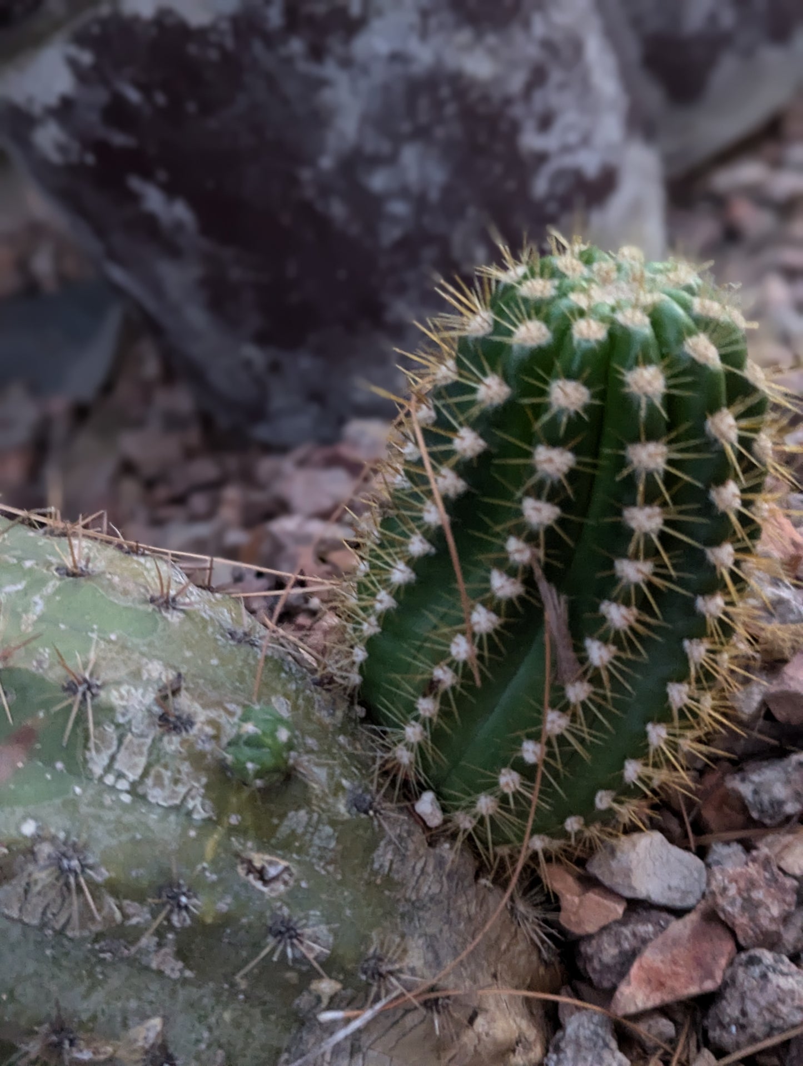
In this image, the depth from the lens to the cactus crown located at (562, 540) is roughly 26 cm.
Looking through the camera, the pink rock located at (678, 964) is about 28 cm away.
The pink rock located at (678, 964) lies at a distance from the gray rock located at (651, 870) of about 2 cm.
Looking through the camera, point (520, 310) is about 25 cm away.
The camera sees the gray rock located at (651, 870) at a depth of 29 cm.
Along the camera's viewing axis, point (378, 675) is 29 cm out.
